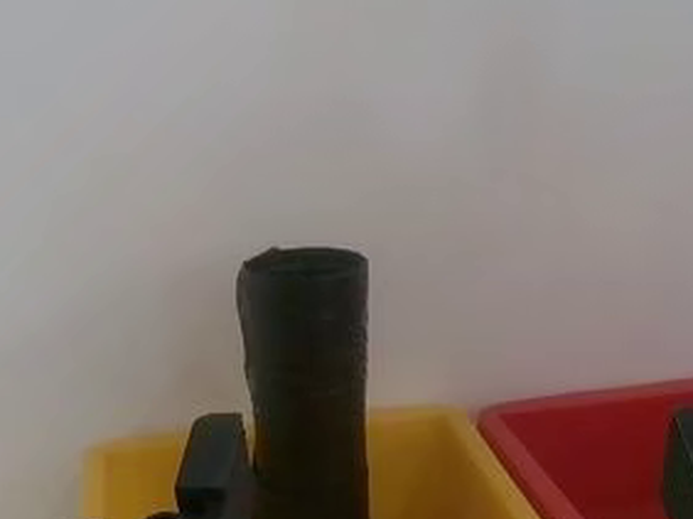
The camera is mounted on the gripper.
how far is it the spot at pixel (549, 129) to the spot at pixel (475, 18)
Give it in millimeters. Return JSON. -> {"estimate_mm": 63}
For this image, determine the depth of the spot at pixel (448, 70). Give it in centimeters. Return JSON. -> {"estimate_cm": 43.9}
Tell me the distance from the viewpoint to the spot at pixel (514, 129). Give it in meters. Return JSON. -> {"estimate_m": 0.455}
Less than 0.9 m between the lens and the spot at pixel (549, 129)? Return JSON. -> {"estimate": true}
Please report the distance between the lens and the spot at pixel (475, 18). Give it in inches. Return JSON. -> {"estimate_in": 17.2}
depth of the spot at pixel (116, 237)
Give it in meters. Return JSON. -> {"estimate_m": 0.452}
